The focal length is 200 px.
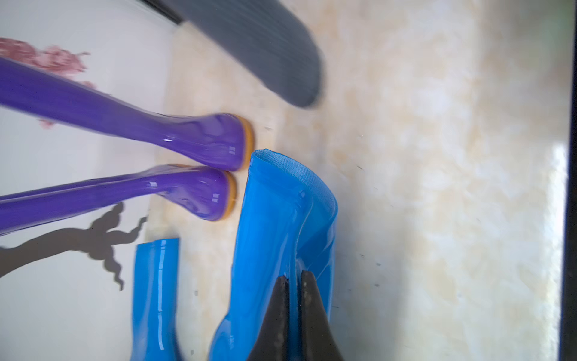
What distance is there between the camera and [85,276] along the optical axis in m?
0.510

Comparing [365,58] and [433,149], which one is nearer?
[433,149]

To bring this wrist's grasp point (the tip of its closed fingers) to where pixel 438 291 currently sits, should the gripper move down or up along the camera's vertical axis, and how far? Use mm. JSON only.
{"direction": "down", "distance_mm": 37}

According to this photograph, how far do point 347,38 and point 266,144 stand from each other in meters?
0.158

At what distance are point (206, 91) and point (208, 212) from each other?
243 millimetres

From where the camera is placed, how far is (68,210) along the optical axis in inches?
9.91

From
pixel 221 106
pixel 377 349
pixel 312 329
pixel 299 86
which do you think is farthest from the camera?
pixel 221 106

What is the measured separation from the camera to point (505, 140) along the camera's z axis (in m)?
0.145

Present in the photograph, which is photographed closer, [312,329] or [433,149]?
[312,329]

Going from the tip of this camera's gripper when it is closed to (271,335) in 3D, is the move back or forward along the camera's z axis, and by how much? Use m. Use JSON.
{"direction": "back", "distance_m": 0.033}

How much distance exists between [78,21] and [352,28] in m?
0.658

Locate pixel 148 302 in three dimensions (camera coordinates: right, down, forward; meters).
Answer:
(-0.275, 0.234, 0.390)

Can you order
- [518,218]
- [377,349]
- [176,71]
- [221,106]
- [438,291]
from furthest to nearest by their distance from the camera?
[176,71] > [221,106] > [377,349] > [438,291] > [518,218]

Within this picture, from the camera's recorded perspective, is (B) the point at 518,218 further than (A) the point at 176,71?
No

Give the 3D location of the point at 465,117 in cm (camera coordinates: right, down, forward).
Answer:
(13.9, -4.2, 16.0)

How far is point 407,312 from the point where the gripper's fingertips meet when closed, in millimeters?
139

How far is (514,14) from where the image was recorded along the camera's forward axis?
0.149 m

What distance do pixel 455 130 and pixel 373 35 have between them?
0.404 feet

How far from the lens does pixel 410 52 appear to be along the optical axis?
0.619ft

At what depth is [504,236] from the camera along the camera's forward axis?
0.141m

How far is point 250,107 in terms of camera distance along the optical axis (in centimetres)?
32.2

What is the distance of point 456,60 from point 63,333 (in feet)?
2.890

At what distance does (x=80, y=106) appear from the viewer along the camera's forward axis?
228 mm

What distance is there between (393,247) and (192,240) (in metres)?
0.357

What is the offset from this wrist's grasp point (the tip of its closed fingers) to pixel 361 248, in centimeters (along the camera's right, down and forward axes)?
(7.0, 1.8, 10.3)

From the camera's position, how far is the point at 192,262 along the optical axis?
0.382m

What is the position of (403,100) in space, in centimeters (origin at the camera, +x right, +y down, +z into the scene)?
(10.6, -6.4, 18.8)
